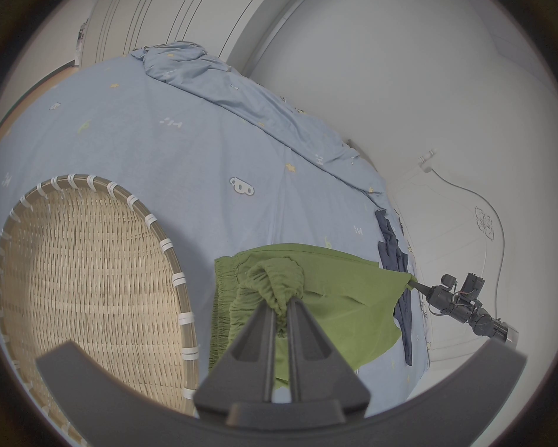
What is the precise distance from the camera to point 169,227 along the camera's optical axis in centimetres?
18.2

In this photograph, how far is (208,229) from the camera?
8.44 inches

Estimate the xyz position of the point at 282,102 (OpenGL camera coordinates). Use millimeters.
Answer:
(14, 574, -606)

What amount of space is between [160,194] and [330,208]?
416 mm

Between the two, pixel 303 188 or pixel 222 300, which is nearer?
pixel 222 300

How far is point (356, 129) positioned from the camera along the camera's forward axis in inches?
50.82

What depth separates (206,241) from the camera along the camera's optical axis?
0.671 feet

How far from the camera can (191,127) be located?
0.928 feet

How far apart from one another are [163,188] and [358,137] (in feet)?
5.75

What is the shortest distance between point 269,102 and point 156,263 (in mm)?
579

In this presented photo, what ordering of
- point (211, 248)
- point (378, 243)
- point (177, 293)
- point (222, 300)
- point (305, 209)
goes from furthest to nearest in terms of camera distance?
point (378, 243), point (305, 209), point (211, 248), point (222, 300), point (177, 293)

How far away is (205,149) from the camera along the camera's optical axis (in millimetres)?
277

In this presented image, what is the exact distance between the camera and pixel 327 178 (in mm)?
534

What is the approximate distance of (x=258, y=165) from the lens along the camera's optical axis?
0.35m

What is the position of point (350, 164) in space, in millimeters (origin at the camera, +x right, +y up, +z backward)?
(328, 273, -633)

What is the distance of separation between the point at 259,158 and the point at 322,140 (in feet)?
1.15

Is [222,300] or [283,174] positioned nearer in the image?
[222,300]

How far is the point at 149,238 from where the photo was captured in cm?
13.1

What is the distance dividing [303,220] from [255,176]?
0.477 ft

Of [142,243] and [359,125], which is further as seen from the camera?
[359,125]

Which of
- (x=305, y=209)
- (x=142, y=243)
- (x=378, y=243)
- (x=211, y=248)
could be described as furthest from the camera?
(x=378, y=243)

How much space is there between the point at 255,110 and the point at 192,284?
1.709ft

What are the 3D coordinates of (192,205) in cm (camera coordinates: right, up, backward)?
(-13.4, 2.7, -21.4)
